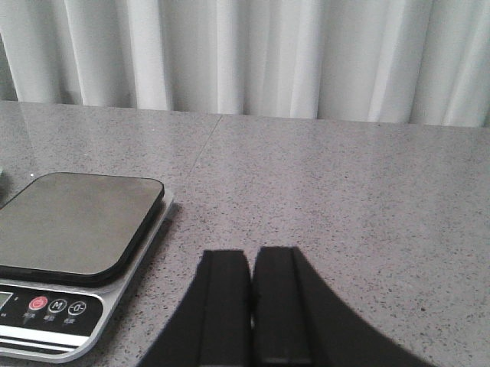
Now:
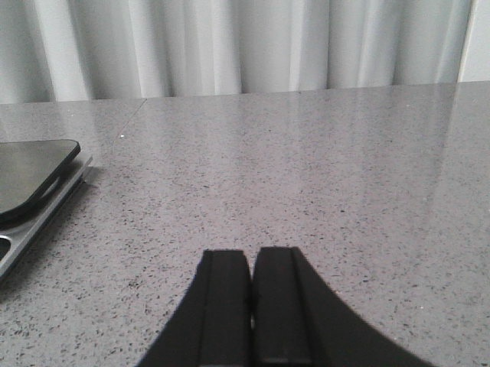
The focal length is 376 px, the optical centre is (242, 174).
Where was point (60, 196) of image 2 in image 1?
[146, 248]
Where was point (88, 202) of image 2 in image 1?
[168, 250]
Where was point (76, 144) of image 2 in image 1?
[162, 187]
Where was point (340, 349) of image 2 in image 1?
on the gripper
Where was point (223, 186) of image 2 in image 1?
hidden
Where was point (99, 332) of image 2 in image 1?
out of view
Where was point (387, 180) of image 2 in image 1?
[473, 271]
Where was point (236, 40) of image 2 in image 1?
[320, 65]
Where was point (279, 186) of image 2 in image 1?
[354, 261]
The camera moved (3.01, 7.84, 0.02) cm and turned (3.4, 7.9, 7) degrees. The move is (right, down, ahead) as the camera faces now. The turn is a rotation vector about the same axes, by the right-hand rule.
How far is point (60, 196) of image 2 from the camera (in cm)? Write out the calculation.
In image 1: (146, 248)
Lens distortion: small
With the camera's turn undone = (146, 248) rotated by (-3.4, -7.9, -7) degrees = (99, 291)
Shift in y = 291 - 196 = 95 px
Pixels from centre = 291 - 174 = 117 px
Depth = (focal length × move down - pixels from centre × move ahead) / shift = (376 × 7.84 - 117 × 0.02) / 95 = (2947.84 - 2.34) / 95 = 2945.5 / 95 = 31.0 cm
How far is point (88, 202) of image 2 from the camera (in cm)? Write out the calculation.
In image 1: (168, 250)
Lens distortion: small
With the camera's turn undone = (168, 250) rotated by (-3.4, -7.9, -7) degrees = (123, 289)
Shift in y = 289 - 202 = 87 px
Pixels from centre = 289 - 174 = 115 px
Depth = (focal length × move down - pixels from centre × move ahead) / shift = (376 × 7.84 - 115 × 0.02) / 87 = (2947.84 - 2.3) / 87 = 2945.54 / 87 = 33.9 cm
